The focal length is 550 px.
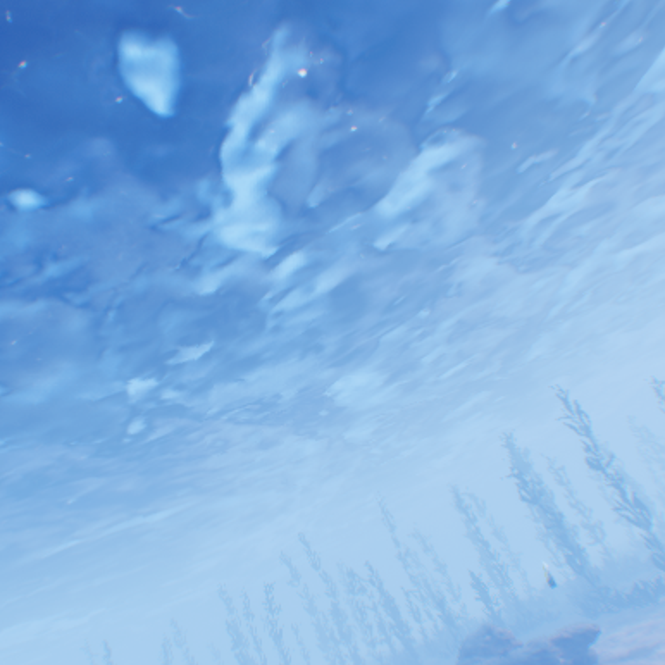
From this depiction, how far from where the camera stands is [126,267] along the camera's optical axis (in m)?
13.2

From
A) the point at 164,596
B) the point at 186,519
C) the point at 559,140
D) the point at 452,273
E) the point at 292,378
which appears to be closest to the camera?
the point at 559,140

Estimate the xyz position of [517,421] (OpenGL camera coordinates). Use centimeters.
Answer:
(1716, -869, -5381)

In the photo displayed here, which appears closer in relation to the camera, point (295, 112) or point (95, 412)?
point (295, 112)

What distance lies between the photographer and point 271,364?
21018 mm

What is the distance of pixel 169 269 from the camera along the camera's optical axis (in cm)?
1397

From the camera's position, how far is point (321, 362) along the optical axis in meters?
22.9

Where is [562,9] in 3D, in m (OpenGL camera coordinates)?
(4.79, 6.80, -13.13)

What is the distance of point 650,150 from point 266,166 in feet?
47.0

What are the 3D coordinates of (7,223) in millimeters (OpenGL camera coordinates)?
(-6530, 2164, -10619)

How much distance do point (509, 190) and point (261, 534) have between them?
1604 inches

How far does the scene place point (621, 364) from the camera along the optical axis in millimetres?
50769

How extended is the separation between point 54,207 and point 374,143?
743 cm

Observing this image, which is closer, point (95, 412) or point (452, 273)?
point (95, 412)

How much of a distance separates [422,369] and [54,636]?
48237mm

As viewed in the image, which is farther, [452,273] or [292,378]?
[292,378]

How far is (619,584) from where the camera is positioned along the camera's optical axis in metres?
26.1

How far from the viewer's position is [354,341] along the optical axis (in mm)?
22630

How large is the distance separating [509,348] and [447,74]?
2199 cm

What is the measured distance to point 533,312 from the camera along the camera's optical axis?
29136 mm

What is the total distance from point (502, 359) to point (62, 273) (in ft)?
88.7

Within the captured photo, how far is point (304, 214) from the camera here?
48.1ft

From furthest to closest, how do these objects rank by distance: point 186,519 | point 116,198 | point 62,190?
point 186,519, point 116,198, point 62,190
